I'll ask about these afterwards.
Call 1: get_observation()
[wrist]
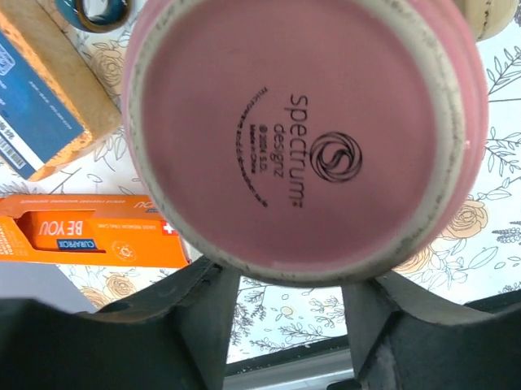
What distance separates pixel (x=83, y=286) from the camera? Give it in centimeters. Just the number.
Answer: 30.9
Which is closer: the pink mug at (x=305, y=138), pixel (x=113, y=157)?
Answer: pink mug at (x=305, y=138)
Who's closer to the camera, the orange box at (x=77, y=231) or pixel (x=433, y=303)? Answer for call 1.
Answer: pixel (x=433, y=303)
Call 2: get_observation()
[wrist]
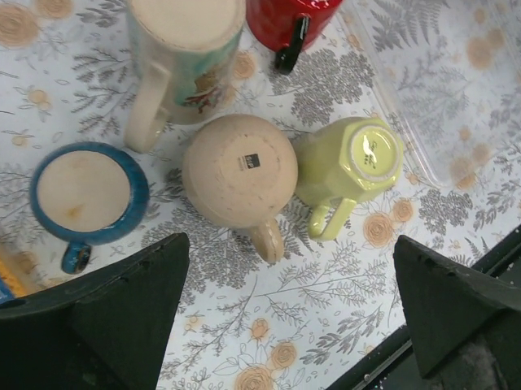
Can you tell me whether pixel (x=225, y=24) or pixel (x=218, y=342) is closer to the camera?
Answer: pixel (x=225, y=24)
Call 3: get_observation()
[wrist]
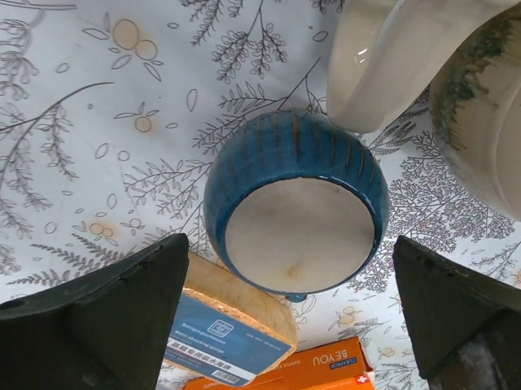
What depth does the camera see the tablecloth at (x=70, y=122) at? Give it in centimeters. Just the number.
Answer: 18.6
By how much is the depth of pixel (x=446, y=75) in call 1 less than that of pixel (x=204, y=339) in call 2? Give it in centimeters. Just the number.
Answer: 28.8
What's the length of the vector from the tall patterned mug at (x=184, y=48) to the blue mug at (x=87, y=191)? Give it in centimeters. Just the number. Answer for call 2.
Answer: 13.1
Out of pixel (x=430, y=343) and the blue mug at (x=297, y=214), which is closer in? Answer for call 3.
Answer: pixel (x=430, y=343)
